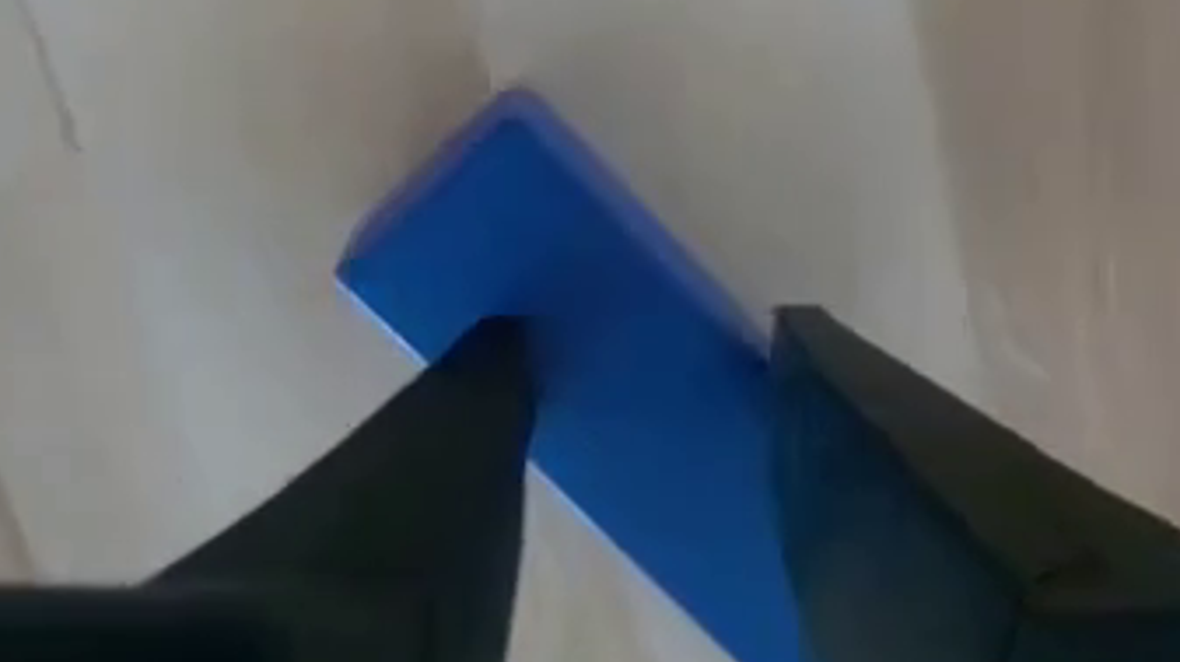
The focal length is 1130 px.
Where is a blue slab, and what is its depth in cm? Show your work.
Position in the image: (512, 232)
Opposite edges: (574, 500), (750, 324)
Span in the image = √((750 - 574)² + (500 - 324)²) = 249 px
True span ≈ 2.3 cm
Distance = focal length × true span / span in the image = 1130 × 2.3 / 249 = 10.4 cm
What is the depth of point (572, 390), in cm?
10.2
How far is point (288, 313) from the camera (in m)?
0.115
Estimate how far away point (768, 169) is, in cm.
11.1
